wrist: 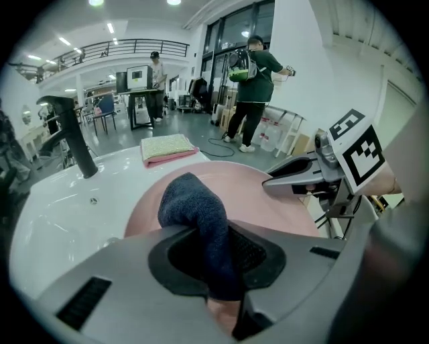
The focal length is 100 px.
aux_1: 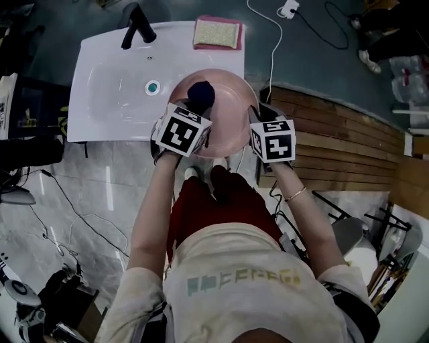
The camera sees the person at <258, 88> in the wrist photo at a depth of 3.1 ft.
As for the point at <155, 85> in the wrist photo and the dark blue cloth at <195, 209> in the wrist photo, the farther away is the point at <155, 85> in the wrist photo.
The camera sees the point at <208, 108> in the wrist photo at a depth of 12.3 ft.
